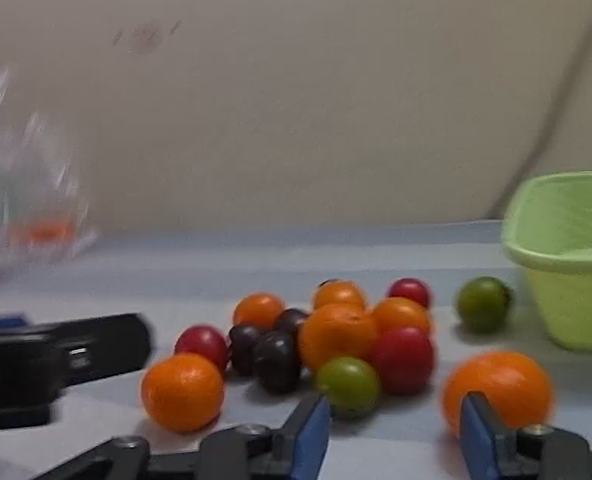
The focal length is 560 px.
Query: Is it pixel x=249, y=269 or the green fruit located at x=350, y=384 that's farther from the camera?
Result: Pixel x=249, y=269.
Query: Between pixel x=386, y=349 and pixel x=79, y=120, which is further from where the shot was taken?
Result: Pixel x=79, y=120.
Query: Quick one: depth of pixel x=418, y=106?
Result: 488 mm.
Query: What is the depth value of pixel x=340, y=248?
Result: 473 mm.
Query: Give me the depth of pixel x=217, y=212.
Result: 608 mm.
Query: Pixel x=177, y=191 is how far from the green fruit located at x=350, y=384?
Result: 437 mm.
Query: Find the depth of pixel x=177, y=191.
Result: 619 mm.
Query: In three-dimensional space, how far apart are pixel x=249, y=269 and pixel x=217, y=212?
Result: 168 mm.
